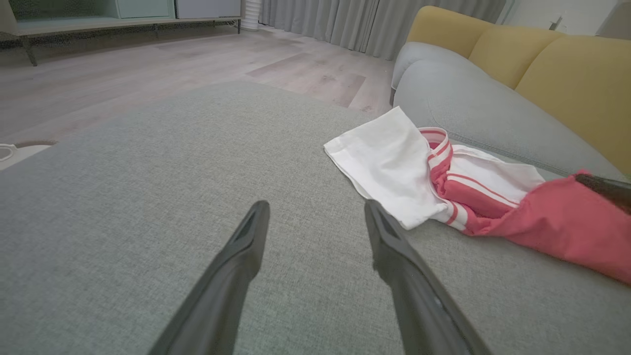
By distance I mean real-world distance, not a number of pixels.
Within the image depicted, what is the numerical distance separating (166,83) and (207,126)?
1.25 m

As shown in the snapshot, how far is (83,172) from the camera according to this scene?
0.635 ft

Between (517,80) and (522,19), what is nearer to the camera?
(517,80)

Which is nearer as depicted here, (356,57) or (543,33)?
(543,33)

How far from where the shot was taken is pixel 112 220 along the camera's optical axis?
16.4 centimetres

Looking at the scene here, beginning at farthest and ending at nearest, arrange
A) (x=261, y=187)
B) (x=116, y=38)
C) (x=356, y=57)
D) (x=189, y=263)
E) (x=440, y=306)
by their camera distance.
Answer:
(x=356, y=57) > (x=116, y=38) > (x=261, y=187) > (x=189, y=263) > (x=440, y=306)

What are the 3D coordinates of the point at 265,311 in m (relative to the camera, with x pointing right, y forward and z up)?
(-0.029, 0.139, -0.071)

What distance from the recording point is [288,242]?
0.17 m

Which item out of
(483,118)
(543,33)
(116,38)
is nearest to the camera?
(483,118)

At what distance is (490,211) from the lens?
0.20 m

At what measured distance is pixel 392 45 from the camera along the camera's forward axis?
121.96 inches

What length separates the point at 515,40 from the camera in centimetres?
146.1

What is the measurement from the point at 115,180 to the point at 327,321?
0.20 metres

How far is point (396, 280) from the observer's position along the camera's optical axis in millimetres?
76

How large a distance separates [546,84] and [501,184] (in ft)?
4.29

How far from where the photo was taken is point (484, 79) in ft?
3.39

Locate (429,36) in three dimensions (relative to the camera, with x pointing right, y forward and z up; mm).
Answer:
(1097, 2274, 1465)

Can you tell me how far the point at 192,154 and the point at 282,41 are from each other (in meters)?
2.97

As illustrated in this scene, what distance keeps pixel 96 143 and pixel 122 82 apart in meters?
1.26

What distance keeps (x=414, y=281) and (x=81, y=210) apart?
219mm

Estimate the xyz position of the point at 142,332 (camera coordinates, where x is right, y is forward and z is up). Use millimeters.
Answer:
(-89, 120, -74)

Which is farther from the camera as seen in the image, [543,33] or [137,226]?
[543,33]

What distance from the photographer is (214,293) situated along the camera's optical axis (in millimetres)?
65
